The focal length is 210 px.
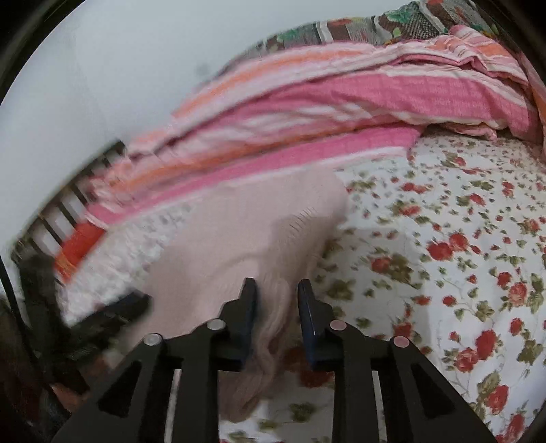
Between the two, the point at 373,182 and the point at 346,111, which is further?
the point at 346,111

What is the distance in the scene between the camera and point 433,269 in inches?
4.93

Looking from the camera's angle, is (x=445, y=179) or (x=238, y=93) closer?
(x=445, y=179)

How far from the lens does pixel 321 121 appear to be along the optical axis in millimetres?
321

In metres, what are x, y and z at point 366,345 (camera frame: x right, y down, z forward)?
(0.033, 0.043, 0.066)

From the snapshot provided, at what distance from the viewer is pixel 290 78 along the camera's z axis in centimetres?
28.8

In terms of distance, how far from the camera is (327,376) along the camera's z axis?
103 millimetres

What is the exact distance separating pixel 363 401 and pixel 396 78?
0.38m

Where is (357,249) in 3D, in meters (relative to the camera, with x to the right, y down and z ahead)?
(0.071, 0.016, 0.176)

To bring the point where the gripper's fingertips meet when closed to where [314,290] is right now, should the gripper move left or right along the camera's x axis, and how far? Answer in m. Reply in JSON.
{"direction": "right", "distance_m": 0.029}

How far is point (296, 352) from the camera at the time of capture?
125 millimetres

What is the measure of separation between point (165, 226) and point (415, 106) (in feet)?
1.70

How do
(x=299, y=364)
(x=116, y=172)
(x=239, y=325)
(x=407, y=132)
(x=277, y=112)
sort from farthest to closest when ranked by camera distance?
(x=116, y=172)
(x=277, y=112)
(x=407, y=132)
(x=299, y=364)
(x=239, y=325)

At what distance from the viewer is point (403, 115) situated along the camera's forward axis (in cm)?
25.0

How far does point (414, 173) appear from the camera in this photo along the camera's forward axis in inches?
8.67

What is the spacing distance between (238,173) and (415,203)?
0.33 metres

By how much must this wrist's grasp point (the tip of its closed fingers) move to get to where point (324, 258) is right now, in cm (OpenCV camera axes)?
(4.2, -1.3, 5.8)

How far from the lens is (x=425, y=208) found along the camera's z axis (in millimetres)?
175

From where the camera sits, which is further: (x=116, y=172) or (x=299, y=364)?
(x=116, y=172)

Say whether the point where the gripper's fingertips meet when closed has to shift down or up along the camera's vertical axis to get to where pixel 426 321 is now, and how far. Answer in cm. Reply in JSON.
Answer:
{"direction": "down", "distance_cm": 2.0}

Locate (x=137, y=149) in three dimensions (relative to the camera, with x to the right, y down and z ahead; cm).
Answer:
(-43.7, -25.9, 51.4)

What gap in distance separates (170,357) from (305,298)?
0.07 metres

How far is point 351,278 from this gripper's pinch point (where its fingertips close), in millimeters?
64

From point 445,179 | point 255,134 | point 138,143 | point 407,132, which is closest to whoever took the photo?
point 445,179

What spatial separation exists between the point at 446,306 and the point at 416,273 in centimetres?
3.8

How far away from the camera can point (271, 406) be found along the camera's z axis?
0.319 ft

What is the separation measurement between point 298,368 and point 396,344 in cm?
7.5
